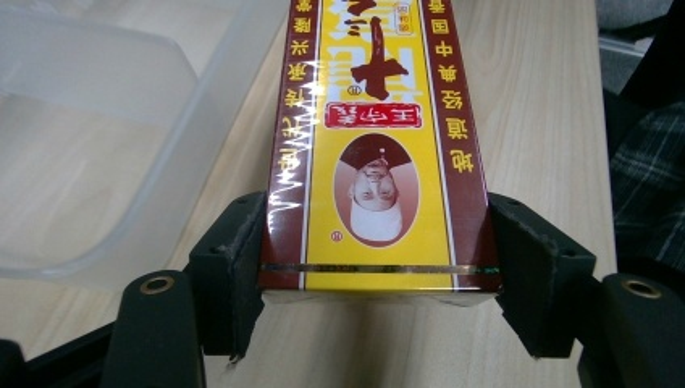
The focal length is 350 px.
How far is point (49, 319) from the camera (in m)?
0.140
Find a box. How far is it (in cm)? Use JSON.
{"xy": [378, 228], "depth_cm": 7.7}
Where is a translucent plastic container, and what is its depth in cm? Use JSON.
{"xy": [126, 73], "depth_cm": 14.5}
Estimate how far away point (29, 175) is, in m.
0.168
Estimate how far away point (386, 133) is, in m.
0.090
